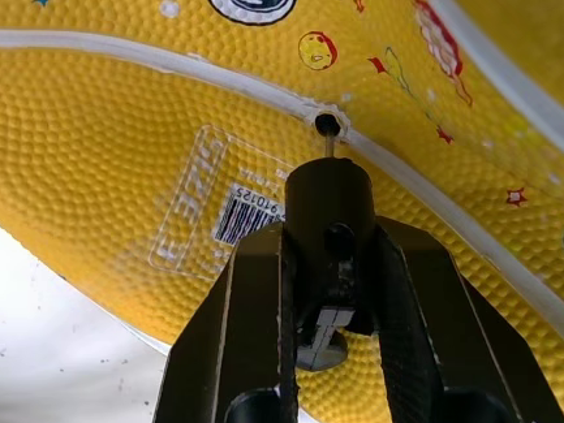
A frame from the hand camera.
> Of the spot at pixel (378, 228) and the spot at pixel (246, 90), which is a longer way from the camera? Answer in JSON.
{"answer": "spot at pixel (246, 90)"}
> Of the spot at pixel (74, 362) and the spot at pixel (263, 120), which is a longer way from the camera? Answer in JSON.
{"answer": "spot at pixel (74, 362)"}
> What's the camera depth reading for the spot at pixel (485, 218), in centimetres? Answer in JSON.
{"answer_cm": 10.1}
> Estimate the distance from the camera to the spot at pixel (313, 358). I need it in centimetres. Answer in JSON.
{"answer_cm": 10.1}
